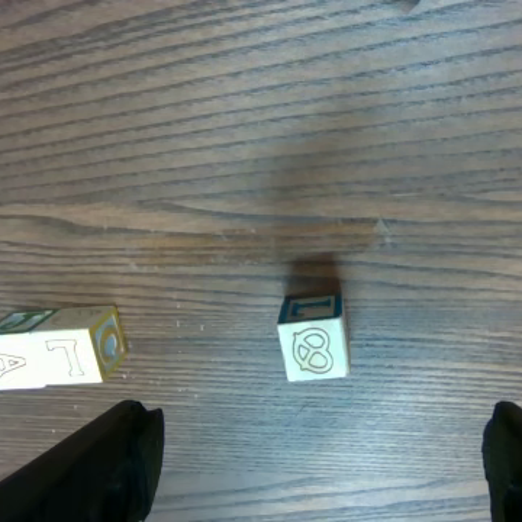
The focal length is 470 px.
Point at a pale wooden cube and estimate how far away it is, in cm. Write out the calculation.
Position in the image: (312, 316)
Endpoints: (309, 298), (317, 379)
Apparent size = √((317 - 309)² + (379 - 298)²) = 81 px
True size ≈ 3.8 cm
Depth = focal length × true size / apparent size = 470 × 3.8 / 81 = 22.0 cm
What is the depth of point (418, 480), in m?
0.268
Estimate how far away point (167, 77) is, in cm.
21.0
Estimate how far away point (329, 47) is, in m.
0.200
